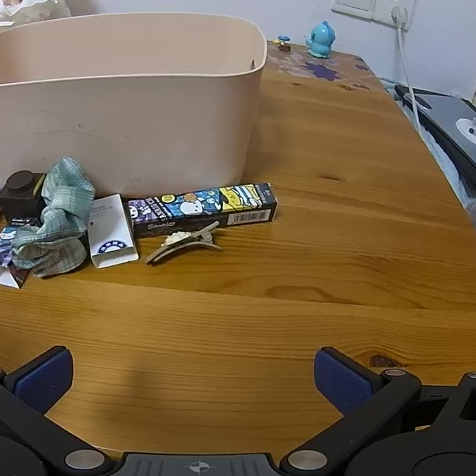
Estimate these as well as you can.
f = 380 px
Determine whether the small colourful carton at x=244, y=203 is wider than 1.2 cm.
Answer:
Yep.
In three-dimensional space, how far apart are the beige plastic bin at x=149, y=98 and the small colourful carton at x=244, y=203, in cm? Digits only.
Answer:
10.5
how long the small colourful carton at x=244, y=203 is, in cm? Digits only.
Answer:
11.0
